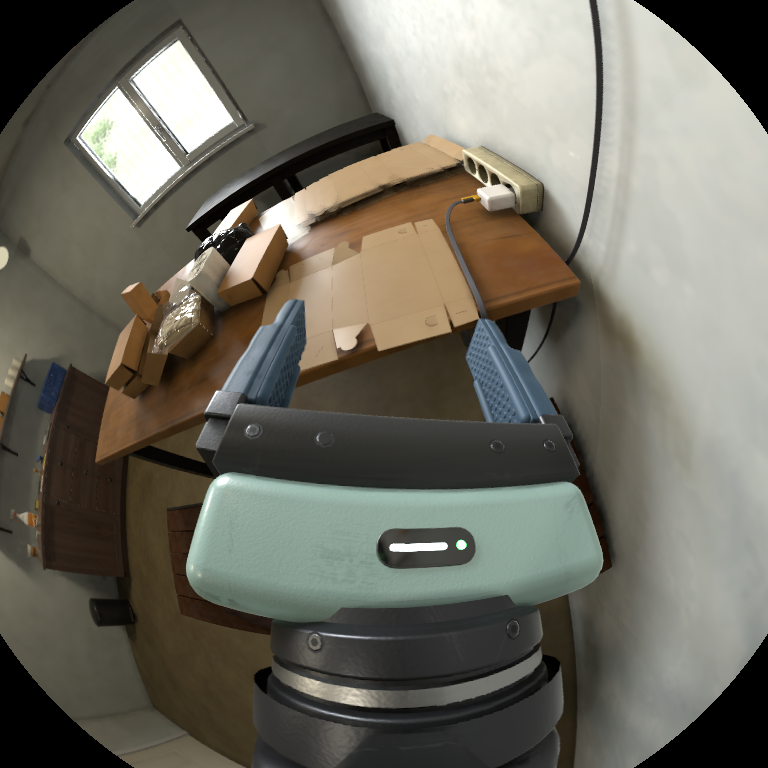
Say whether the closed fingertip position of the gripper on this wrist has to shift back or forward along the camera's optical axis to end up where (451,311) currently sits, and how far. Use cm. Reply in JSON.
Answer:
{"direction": "forward", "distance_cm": 15.5}

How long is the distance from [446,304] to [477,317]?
0.136 feet

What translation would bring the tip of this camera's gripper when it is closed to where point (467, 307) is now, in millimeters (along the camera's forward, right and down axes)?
(151, 93, -58)

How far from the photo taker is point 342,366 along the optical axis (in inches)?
13.34

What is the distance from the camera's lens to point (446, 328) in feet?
0.978

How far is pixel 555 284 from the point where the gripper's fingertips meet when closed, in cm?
26.1

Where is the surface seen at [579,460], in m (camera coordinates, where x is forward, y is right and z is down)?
(0.438, 0.388, 0.152)

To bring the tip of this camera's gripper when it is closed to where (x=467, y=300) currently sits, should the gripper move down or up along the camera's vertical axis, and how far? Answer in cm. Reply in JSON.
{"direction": "up", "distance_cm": 6.8}

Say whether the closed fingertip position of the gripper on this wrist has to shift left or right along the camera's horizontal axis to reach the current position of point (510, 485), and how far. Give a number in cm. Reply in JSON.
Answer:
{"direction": "right", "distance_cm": 2.7}

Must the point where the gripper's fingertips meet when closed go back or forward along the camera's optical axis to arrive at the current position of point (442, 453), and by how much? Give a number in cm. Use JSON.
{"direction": "back", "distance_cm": 8.8}

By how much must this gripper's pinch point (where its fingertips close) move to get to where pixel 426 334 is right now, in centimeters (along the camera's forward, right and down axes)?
(15.2, 4.3, -2.5)

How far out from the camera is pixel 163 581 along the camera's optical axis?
1045mm

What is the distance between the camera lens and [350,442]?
6.2cm

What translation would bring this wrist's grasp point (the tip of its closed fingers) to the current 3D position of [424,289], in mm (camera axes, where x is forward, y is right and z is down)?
(181, 47, -88)

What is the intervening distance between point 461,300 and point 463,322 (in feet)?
0.108

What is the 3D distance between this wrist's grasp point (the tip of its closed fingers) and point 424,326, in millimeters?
167

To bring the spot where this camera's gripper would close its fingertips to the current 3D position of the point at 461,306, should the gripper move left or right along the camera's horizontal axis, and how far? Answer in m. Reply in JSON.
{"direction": "right", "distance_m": 0.086}

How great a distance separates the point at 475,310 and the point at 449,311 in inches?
1.20

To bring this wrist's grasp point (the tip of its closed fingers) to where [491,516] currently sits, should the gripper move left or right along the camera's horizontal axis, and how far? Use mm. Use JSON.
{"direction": "right", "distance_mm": 19}

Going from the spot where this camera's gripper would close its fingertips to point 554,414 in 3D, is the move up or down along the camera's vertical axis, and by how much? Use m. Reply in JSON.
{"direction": "down", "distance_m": 0.042}
